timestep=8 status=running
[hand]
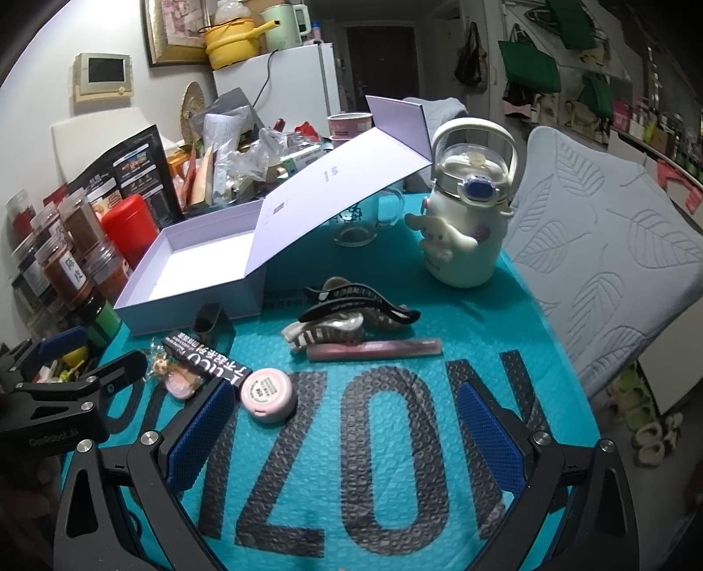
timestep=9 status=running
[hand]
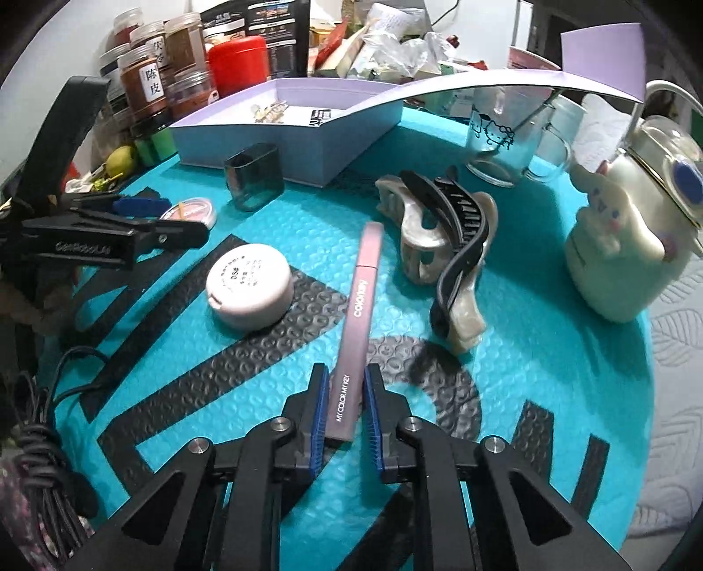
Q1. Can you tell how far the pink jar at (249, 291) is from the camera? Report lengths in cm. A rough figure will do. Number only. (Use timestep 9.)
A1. 13

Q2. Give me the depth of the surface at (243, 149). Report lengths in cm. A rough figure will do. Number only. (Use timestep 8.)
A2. 60

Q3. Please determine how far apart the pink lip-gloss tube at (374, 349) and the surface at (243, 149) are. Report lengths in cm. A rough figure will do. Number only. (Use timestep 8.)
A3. 64

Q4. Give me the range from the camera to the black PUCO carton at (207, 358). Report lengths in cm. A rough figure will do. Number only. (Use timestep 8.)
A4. 24

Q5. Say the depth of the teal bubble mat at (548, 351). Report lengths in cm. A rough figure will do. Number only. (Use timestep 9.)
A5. 13

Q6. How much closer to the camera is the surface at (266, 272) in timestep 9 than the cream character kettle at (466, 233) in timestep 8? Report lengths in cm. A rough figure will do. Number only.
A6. 10

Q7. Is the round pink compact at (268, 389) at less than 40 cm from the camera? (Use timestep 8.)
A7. yes

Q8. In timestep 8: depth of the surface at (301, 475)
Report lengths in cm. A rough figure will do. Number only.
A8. 18

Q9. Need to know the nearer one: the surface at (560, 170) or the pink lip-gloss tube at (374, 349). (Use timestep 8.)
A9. pink lip-gloss tube at (374, 349)

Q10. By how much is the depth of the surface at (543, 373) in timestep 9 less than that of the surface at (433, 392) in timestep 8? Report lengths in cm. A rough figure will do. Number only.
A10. 10

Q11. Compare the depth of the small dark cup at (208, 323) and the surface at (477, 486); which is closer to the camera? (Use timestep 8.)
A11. surface at (477, 486)

